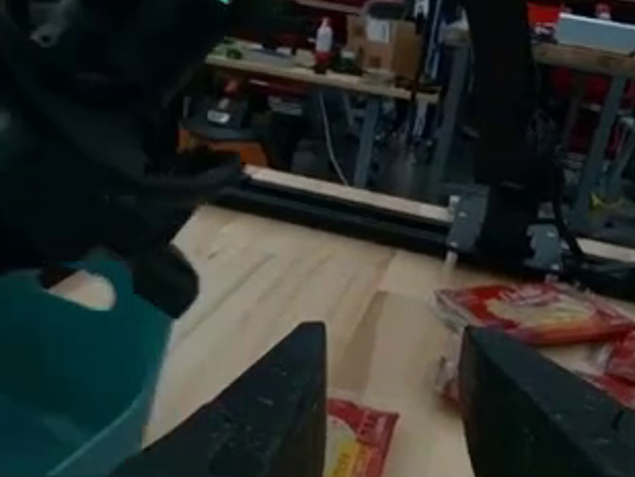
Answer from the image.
- the depth at point [383, 434]? Reply in plain English.
- The camera is 41.9 cm from point [383, 434].
- Which is at less depth: point [633, 270] or point [414, 7]? Reply in plain English.
- Point [633, 270] is nearer.
- How far do you reckon point [414, 7] is from point [633, 270]? Reply in plain English.
- Roughly 257.3 cm in a straight line.
- What's the z-distance of point [257, 258] from the camera? Reply in plain English.
- Close to 67.6 cm.
- What depth would a depth sensor at the camera report for point [416, 241]? Reply in plain English.
- Depth: 74.9 cm.
